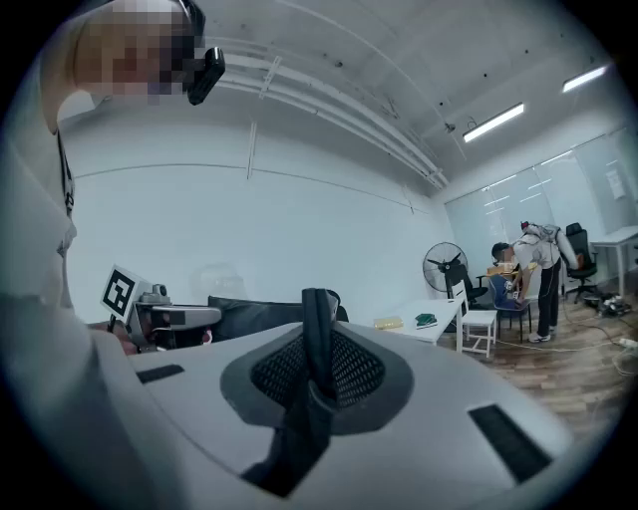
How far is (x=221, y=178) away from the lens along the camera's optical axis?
3.249ft

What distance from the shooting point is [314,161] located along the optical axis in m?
1.545

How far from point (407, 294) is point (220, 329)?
7.094ft

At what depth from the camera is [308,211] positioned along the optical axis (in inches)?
52.04

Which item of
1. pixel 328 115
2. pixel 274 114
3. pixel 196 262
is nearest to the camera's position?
pixel 196 262

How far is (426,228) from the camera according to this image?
2.677 m

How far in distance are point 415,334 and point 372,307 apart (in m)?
0.596

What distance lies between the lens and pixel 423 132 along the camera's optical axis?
2248 millimetres

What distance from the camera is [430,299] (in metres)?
2.187

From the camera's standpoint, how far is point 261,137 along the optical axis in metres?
1.278

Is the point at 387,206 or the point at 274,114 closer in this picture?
the point at 274,114

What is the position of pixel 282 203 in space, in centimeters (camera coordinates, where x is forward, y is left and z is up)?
(121.2, 31.9, 40.3)

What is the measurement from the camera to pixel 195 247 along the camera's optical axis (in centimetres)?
81.9

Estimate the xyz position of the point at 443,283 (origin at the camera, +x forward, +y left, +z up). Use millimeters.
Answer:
(2469, -2432, -635)

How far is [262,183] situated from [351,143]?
1.723 m

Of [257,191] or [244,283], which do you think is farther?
[257,191]

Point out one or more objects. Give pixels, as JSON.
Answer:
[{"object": "strap", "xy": [315, 343]}]

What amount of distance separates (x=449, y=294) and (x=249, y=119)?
12.628ft
